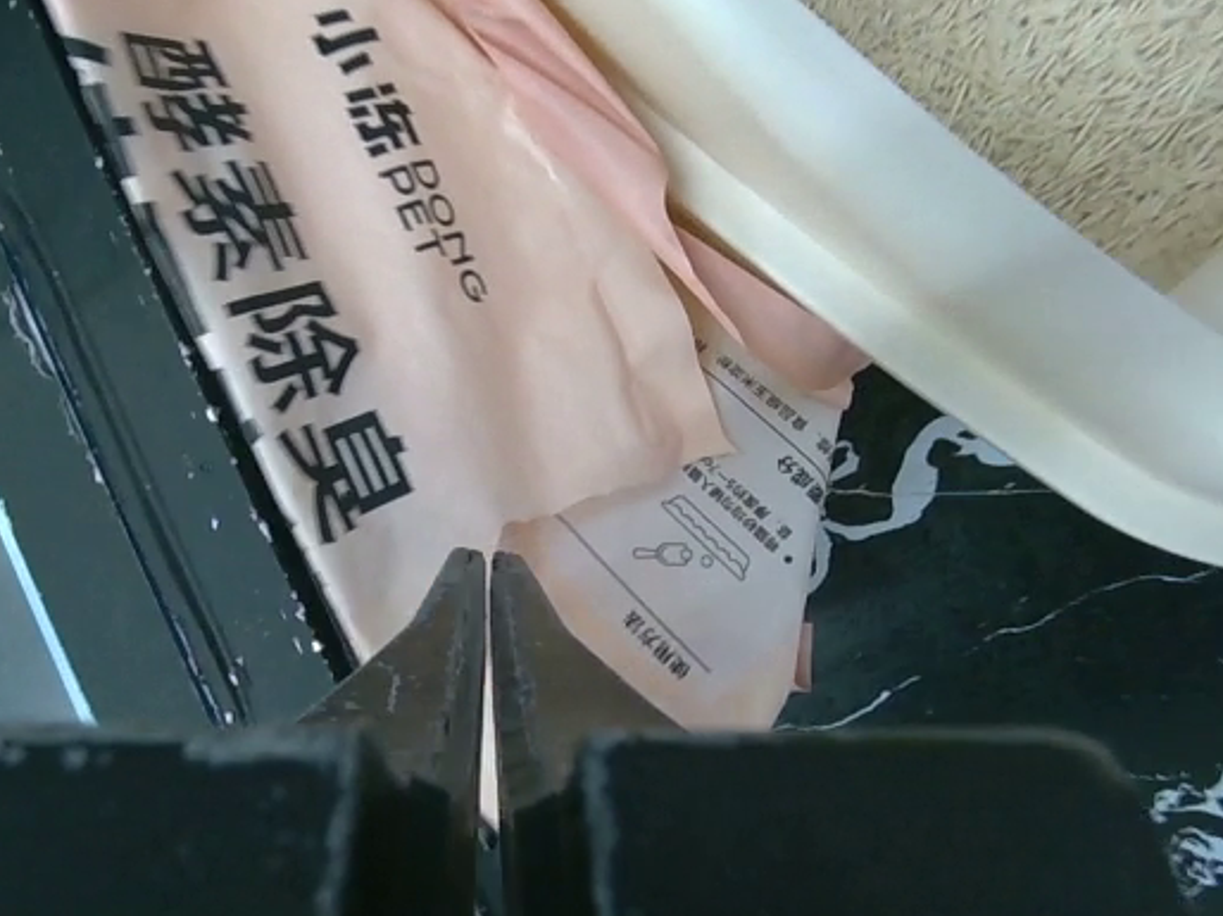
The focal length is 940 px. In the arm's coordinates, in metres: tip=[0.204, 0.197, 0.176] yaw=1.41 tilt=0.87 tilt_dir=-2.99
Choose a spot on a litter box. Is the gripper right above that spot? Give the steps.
Litter box: at (1114, 386)
Where the gripper would land: (582, 534)
Offset right in the picture ≈ 0.101 m
Offset up in the picture ≈ 0.031 m
Picture right, in the arm's axes = (cos(yaw), sin(yaw)) = (cos(1.41), sin(1.41)) = (0.160, 0.987)
Picture up, in the arm's axes = (-sin(yaw), cos(yaw)) = (-0.987, 0.160)
Move = offset right · picture right + offset up · picture up = 0.101 · (0.160, 0.987) + 0.031 · (-0.987, 0.160) = (-0.014, 0.105) m
New position = tip + move = (0.204, 0.197) + (-0.014, 0.105) = (0.190, 0.302) m
Length of the move = √((-0.014)² + 0.105²) = 0.106 m
Lined up (within 0.02 m)? 0.106 ≥ 0.02, so no
